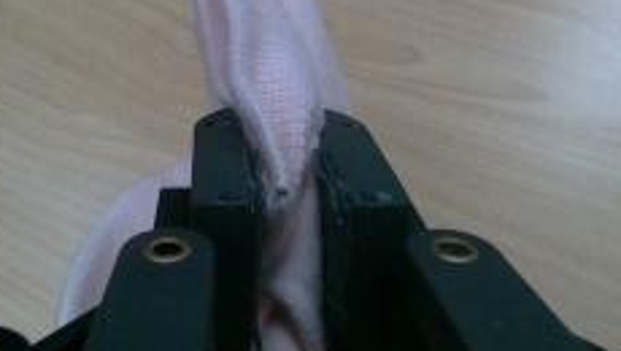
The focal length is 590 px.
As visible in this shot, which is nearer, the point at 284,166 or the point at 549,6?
the point at 284,166

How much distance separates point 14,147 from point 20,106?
2.2cm

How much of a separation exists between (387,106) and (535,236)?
2.78 inches

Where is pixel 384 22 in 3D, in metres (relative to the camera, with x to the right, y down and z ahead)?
(0.033, -0.069, 0.266)

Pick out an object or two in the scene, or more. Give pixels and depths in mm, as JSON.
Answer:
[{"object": "small pink sock", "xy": [260, 66], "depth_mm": 102}]

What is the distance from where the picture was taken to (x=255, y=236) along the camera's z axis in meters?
0.078

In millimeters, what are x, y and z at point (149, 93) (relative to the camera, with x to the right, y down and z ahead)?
(-67, -34, 237)

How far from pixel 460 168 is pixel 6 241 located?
0.164 metres

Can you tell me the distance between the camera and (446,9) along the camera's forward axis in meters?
0.272

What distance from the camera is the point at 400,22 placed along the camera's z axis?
0.266 meters

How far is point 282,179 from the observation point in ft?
0.293

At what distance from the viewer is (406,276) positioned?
75 millimetres

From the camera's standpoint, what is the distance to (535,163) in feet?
0.737

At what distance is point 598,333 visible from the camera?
0.624 ft

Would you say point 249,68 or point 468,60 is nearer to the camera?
point 249,68

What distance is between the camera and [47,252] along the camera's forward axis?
0.194 m

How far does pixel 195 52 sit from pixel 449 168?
11.6 centimetres

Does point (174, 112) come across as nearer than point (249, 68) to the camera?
No
